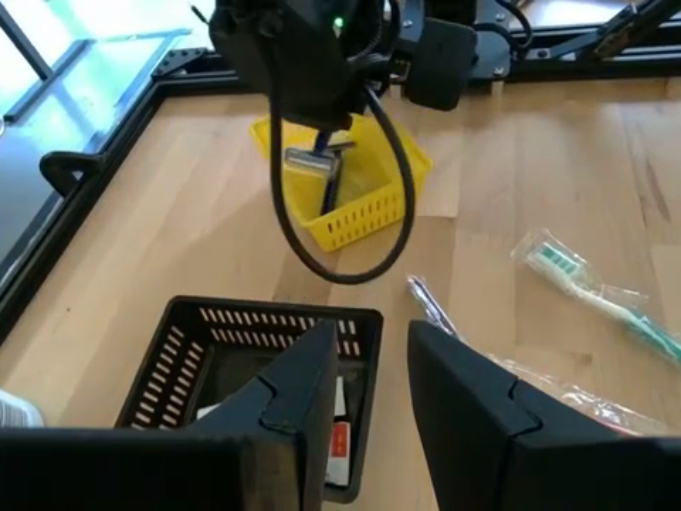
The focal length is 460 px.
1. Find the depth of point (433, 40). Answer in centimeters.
31.0 cm from the camera.
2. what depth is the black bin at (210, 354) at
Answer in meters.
0.351 m, roughly.
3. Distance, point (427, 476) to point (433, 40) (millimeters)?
roughly 280 mm
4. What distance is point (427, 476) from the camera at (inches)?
Maybe 10.9 in.
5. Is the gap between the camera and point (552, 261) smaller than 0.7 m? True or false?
True
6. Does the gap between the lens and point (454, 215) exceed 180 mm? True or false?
True
